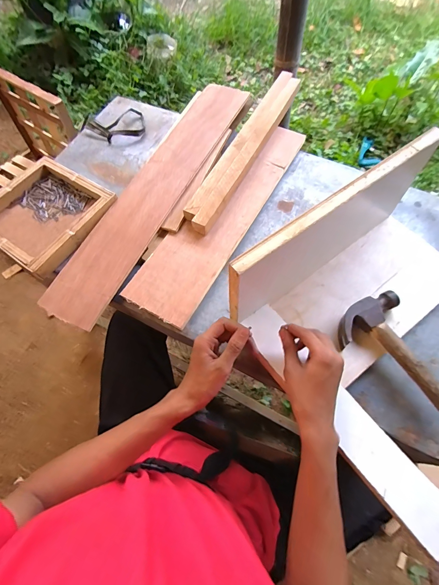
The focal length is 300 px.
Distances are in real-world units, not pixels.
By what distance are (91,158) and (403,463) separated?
866mm

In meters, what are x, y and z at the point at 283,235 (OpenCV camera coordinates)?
(0.079, -0.070, 0.365)

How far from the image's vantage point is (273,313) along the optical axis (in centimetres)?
49.1

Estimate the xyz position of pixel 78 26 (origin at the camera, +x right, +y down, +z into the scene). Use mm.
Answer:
(-797, -1507, 1676)

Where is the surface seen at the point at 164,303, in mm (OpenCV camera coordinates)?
(-98, 20, 528)

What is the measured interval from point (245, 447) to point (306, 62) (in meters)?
2.499

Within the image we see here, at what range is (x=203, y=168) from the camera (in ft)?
2.168

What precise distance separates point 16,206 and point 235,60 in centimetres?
210.7

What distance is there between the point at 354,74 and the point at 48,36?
1.943 m

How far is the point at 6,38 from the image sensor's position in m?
1.983

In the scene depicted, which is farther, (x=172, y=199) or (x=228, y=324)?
(x=172, y=199)

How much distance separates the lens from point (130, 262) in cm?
56.0

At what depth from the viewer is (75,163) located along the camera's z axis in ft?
2.414

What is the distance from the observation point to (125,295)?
1.778ft

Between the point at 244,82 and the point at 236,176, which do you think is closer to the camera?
the point at 236,176

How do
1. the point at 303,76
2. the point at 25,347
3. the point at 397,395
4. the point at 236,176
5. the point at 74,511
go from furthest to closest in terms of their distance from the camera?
the point at 303,76 > the point at 25,347 > the point at 236,176 > the point at 397,395 > the point at 74,511

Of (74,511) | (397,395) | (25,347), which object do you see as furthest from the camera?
(25,347)

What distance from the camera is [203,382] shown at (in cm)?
38.8

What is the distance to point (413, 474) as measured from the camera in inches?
14.85

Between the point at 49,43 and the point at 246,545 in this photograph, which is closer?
the point at 246,545

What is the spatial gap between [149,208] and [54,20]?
181.6cm

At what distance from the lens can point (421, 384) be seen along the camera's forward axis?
0.430 m

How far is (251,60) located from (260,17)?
0.915 feet
